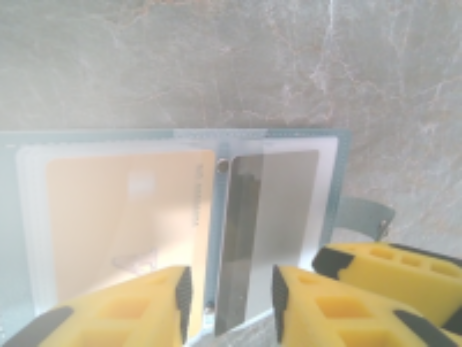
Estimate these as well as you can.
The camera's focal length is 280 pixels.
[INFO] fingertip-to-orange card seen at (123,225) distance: 4.0 centimeters.
